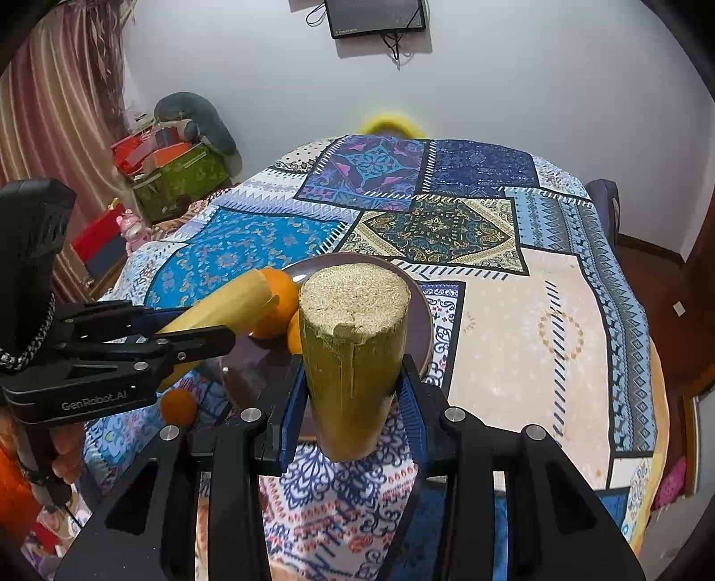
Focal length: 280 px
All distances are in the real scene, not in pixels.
dist the spot at (243, 414) to the spot at (151, 251):
0.439 m.
the spot at (313, 297) distance from the spot at (343, 117):
1.342 m.
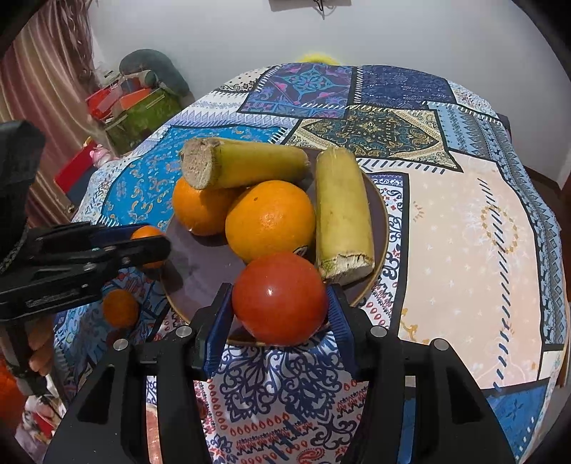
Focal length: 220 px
dist the spot at (216, 127) to the spot at (410, 101):
0.364 m.
the spot at (161, 187) distance from the spot at (316, 145):
0.212 m.
